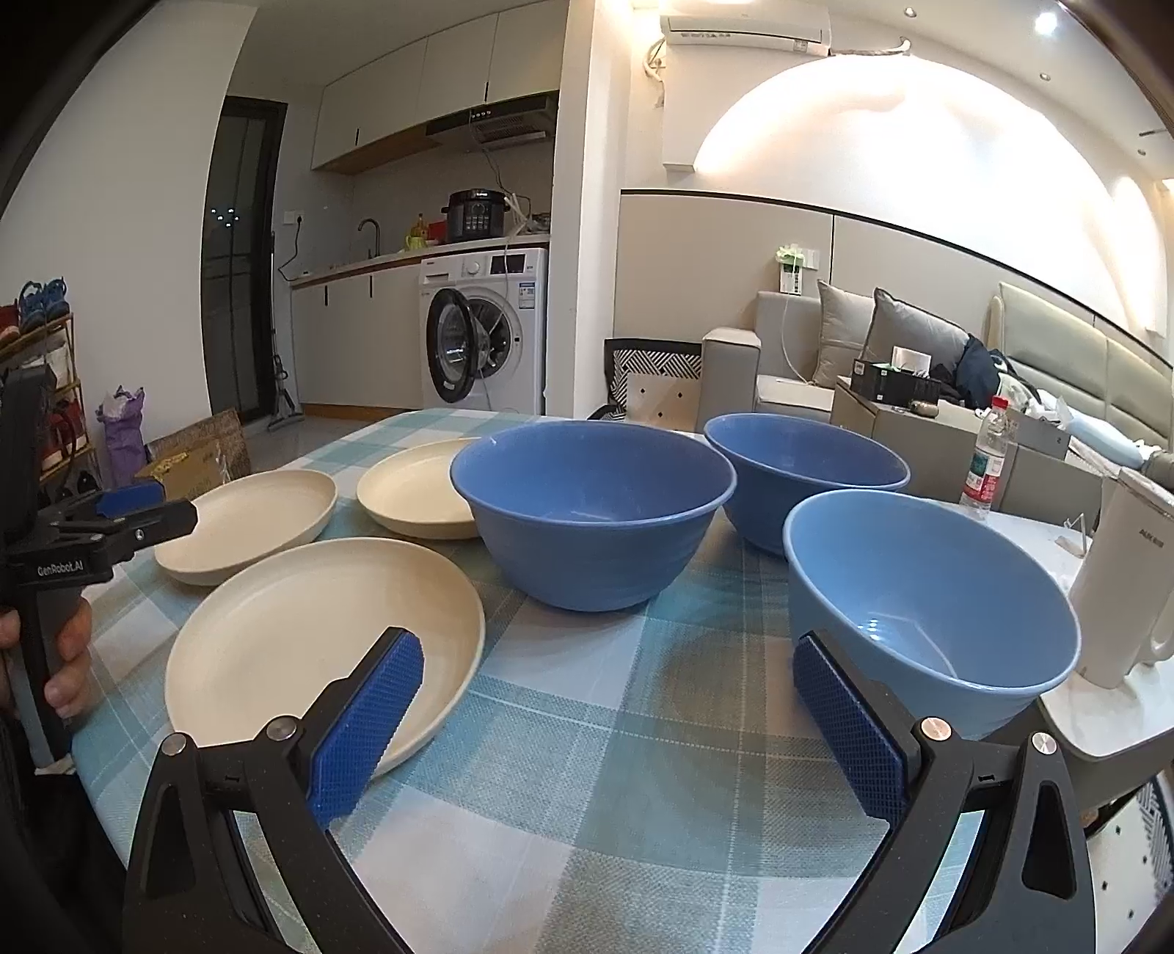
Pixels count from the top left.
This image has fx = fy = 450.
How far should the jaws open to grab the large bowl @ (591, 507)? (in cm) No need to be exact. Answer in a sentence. From the image, the width of the large bowl @ (591, 507) is estimated at 12 centimeters.
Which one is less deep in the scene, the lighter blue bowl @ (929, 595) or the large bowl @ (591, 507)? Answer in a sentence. Of the lighter blue bowl @ (929, 595) and the large bowl @ (591, 507), nearest the camera position is the lighter blue bowl.
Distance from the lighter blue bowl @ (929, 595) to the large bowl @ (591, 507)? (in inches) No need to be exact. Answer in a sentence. A string stretched from the large bowl @ (591, 507) to the lighter blue bowl @ (929, 595) would measure 10 inches.
